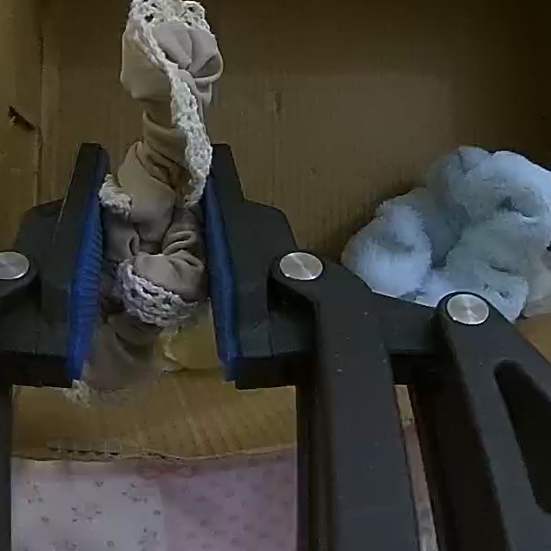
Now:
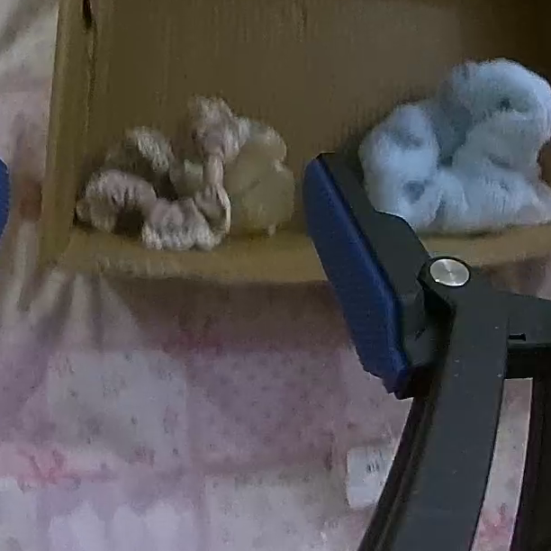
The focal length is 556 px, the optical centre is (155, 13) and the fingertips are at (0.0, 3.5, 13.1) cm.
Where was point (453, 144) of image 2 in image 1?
[447, 244]
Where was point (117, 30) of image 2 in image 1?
[63, 132]
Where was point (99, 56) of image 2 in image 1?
[45, 163]
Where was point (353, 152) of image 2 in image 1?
[333, 257]
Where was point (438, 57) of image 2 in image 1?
[428, 135]
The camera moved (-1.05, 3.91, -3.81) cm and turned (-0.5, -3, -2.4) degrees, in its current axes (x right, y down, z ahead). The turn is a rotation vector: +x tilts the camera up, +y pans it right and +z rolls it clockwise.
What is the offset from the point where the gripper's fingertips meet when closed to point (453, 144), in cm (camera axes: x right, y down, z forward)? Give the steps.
In image 1: (447, 244)
Lens distortion: too large to triangulate
Depth by eye ≈ 22.4 cm
Right of the camera ≈ 13.7 cm
Down from the camera ≈ 6.0 cm
From the fingertips = (right, down, depth) − fingertips = (13.7, 6.0, 22.4) − (0.0, 3.5, 13.1) = (13.7, 2.5, 9.3) cm
Is that point where the fingertips would close? no
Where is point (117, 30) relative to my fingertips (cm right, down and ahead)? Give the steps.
In image 1: (63, 132)
Lens distortion: small
Without the rotation = (63, 132) rotated by (0.5, 3, 2.4) degrees = (88, 123)
Shift in y = 123 − 30 = 93 px
Pixels from centre = 123 − 13 = 110 px
Depth = (focal length × move down − pixels from centre × move ahead) / shift = (556 × 3.91 − 110 × (-3.81)) / 93 = (2173.96 − (-419.1)) / 93 = 2593.06 / 93 = 27.9 cm
Right of the camera = (x − centre x) × depth / focal length = (117 − 155) × 27.9 / 556 = -1.9 cm
Down from the camera = (y − centre y) × depth / focal length = (30 − 13) × 27.9 / 556 = 0.9 cm
From the fingertips = (right, down, depth) − fingertips = (-1.9, 0.9, 27.9) − (0.0, 3.5, 13.1) = (-1.9, -2.6, 14.8) cm
Is that point where the fingertips would close? no
